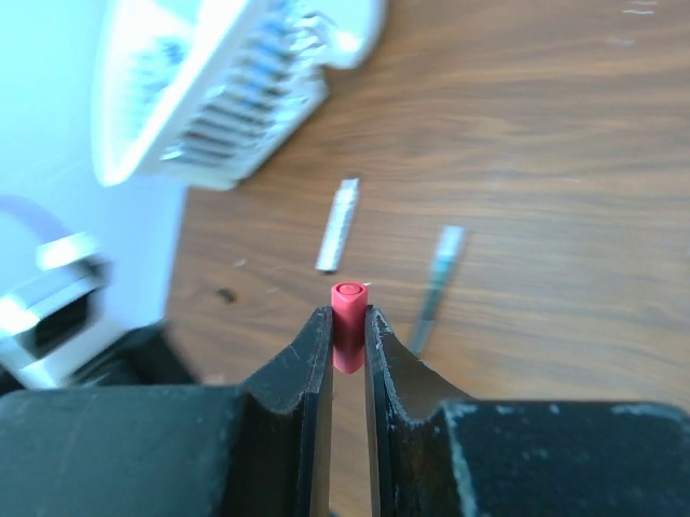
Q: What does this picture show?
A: A dark two-fingered gripper holds a small red cylindrical object above a brown wood-grain surface, with two slim items lying below and a white slotted container at the upper left.
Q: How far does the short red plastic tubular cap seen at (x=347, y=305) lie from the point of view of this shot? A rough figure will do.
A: I'd estimate 14 cm.
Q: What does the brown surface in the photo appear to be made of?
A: Wood or wood-look material
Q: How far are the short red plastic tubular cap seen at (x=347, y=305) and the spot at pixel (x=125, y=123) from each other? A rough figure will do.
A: Somewhere around 59 cm.
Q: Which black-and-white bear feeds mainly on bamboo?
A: The giant panda
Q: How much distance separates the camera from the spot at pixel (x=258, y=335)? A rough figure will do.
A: Roughly 54 cm from the viewpoint.
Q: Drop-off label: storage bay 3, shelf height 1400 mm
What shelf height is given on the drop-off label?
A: 1400 mm
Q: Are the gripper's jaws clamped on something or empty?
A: Clamped on something
